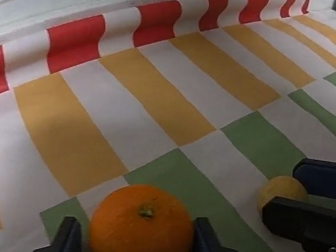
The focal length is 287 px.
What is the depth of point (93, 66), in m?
0.22
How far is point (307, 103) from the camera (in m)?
0.20
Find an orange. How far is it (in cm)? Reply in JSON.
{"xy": [141, 233], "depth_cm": 9.8}
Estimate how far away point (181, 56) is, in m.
0.23
